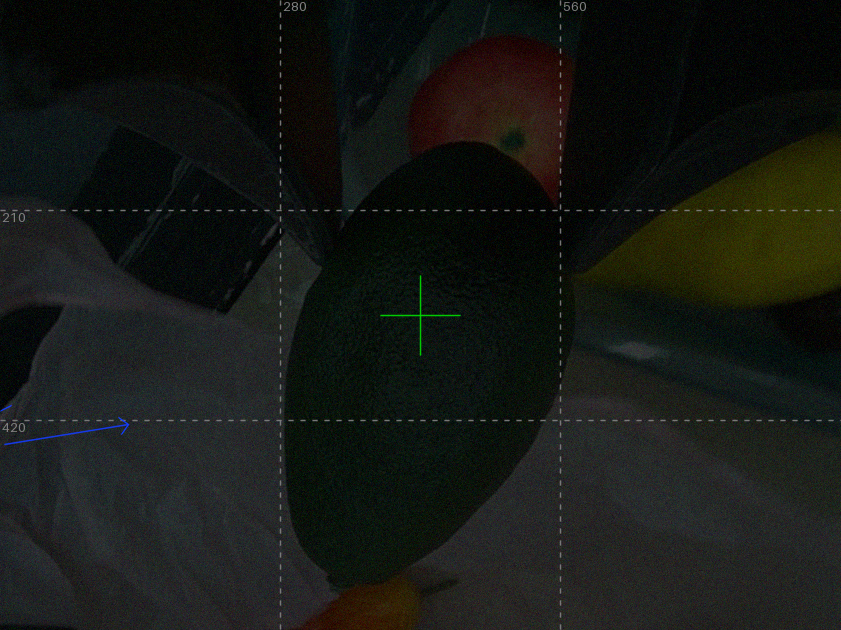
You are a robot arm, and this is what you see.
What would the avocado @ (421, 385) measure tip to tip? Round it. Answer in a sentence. My estimate is 9 centimetres.
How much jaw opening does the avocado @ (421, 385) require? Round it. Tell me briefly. Around 5 centimetres across.
